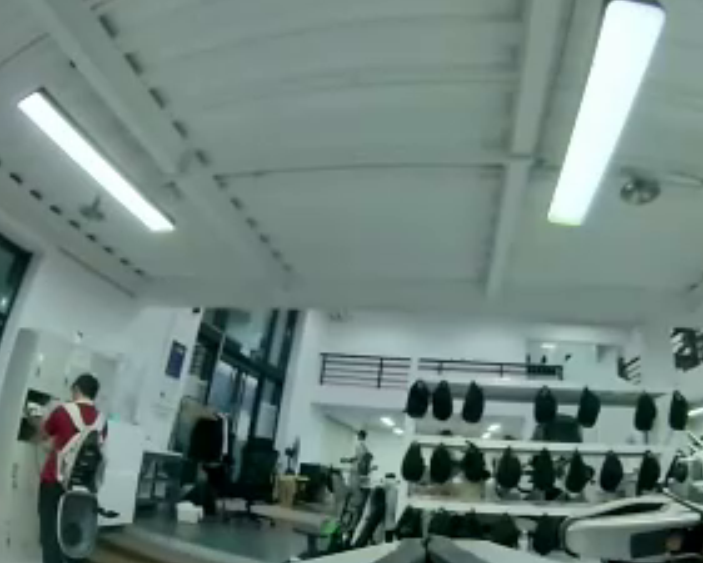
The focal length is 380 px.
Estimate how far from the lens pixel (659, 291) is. The depth is 2.84 metres.
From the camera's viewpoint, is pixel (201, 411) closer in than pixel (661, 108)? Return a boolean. false
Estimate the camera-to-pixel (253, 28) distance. Roughly 1.64 metres from the viewpoint.
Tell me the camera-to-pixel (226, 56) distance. 1.78 metres, roughly.
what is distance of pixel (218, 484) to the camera It's 4.74 metres away.
